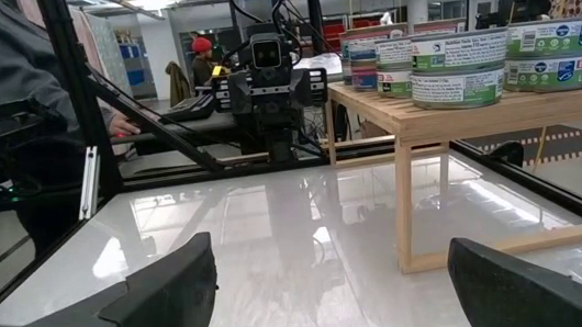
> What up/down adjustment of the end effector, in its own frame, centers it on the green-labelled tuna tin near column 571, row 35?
Offset is 7.7 centimeters up.
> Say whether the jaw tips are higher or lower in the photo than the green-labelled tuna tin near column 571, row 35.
The jaw tips are lower in the photo.
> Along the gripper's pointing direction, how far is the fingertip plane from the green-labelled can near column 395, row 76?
35.7 centimeters in the pointing direction.
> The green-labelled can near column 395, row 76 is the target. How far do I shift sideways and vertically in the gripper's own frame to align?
The gripper should go 9.9 centimeters to the right and 3.4 centimeters up.
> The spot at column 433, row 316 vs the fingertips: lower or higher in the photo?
In the photo, the spot at column 433, row 316 appears lower than the fingertips.
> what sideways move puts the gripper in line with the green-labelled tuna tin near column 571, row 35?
25.8 centimeters to the right, more or less.
